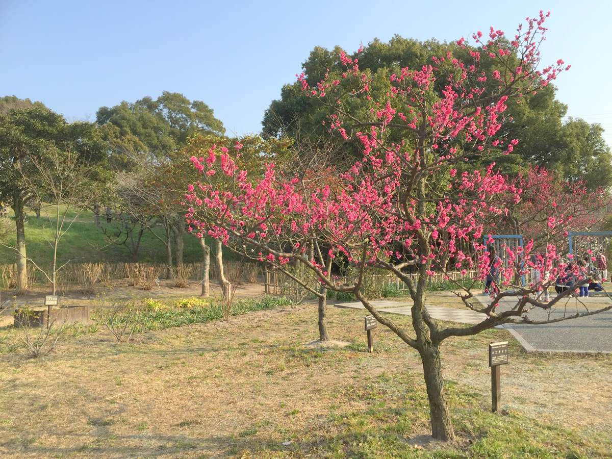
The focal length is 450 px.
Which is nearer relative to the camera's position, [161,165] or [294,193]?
[294,193]

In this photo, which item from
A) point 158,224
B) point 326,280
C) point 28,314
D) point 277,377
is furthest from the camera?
point 158,224

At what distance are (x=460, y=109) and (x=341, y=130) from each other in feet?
3.84

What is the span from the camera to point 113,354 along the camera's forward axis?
6.84 metres

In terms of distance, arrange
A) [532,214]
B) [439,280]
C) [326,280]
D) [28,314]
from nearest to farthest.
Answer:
[326,280] < [28,314] < [439,280] < [532,214]

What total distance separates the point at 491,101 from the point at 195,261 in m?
21.7

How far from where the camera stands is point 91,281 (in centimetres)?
1466

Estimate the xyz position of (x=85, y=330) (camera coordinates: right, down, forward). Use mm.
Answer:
(-4151, 1905, 8438)

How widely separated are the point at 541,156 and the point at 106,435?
24468 millimetres

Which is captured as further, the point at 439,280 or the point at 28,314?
the point at 439,280

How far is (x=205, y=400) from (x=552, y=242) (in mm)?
13674

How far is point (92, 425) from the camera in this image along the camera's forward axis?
4152mm

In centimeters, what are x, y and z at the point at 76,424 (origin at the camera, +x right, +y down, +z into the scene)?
(-214, 181, 418)

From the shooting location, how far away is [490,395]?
14.9 feet

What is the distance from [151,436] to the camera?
388cm

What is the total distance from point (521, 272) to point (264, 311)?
26.0ft

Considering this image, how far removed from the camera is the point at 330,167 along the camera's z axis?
12555 millimetres

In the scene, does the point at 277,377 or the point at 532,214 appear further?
the point at 532,214

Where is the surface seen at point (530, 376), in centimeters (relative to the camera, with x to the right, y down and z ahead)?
(258, 169, 516)

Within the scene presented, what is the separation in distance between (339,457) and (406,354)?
3.32 meters

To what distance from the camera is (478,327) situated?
3223mm

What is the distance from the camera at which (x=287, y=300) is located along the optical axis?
39.7 feet

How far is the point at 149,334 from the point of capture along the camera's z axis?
8258 millimetres
